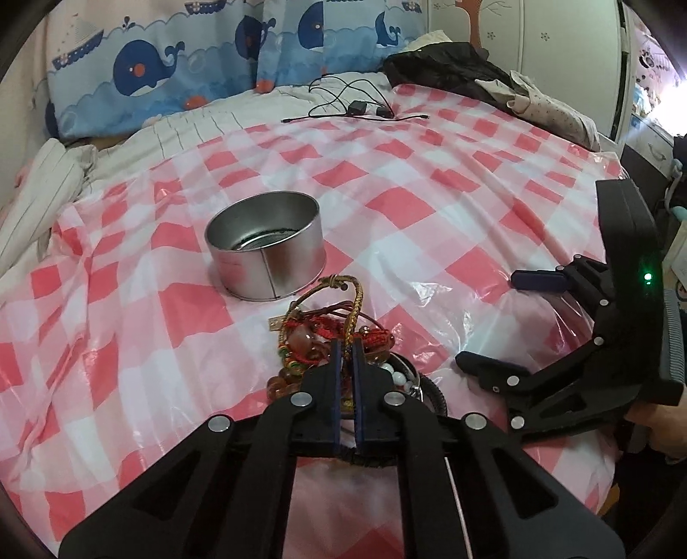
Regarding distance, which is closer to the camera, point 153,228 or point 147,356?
point 147,356

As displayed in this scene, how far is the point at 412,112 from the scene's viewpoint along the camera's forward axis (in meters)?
0.60

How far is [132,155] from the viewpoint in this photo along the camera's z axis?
0.50m

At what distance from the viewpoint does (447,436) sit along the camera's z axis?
2.59 inches

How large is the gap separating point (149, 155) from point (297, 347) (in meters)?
0.71

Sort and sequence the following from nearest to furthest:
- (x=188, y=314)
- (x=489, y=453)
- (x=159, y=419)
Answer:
1. (x=489, y=453)
2. (x=159, y=419)
3. (x=188, y=314)

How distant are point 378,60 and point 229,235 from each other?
3.745 feet

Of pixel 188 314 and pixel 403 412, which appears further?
pixel 188 314

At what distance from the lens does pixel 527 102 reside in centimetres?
43.6

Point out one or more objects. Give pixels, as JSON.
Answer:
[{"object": "round silver tin", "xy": [263, 245]}, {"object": "gold braided cord bracelet", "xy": [354, 302]}]

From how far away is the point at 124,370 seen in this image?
13.2 cm

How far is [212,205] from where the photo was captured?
298 mm

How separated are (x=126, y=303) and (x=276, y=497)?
0.21 metres

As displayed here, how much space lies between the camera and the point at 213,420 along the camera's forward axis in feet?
0.21

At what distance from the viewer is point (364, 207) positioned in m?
0.27

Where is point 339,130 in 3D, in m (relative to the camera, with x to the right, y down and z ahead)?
(-0.004, -0.305, 0.480)

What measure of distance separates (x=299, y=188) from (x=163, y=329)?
232mm

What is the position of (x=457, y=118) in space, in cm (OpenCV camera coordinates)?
(28.7, -40.0, 51.9)
